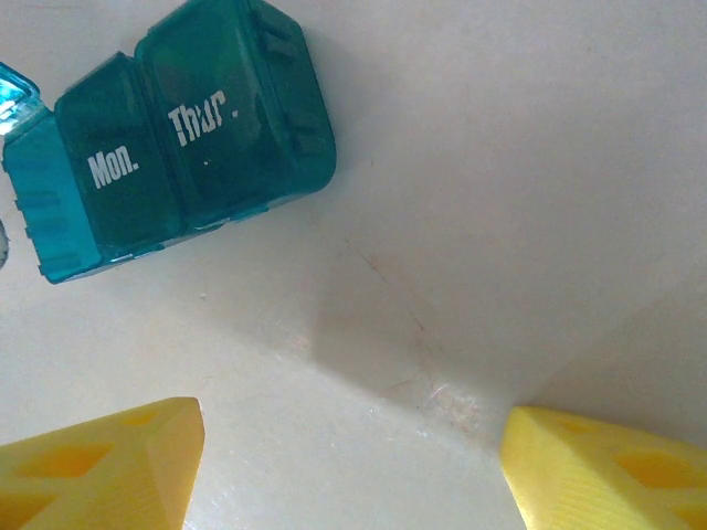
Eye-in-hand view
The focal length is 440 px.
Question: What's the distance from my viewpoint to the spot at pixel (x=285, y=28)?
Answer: Somewhere near 8.3 cm.

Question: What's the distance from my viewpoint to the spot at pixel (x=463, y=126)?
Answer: Somewhere near 8.2 cm.

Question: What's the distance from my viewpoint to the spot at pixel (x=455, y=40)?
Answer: Somewhere near 7.9 cm.

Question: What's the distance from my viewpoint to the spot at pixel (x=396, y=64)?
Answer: Somewhere near 8.5 cm.

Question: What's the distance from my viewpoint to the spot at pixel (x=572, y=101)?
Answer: Somewhere near 7.3 cm.

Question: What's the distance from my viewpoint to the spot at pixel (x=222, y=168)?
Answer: Somewhere near 8.1 cm.

